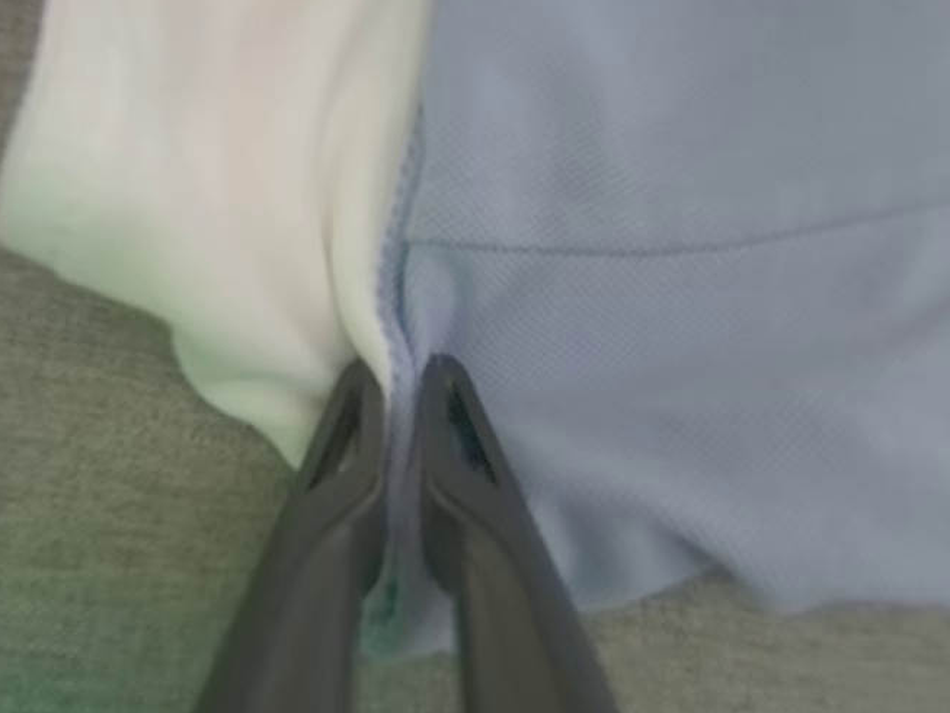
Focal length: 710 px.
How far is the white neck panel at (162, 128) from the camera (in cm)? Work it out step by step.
True size: about 5.2 cm
Opposite edges: (18, 114), (404, 152)
Apparent size = sqrt((404 - 18)^2 + (152 - 114)^2) = 388 px
Depth = focal length * true size / apparent size = 710 * 5.2 / 388 = 9.5 cm
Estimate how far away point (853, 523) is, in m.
0.100
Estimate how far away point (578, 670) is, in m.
0.059
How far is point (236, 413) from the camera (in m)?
0.092
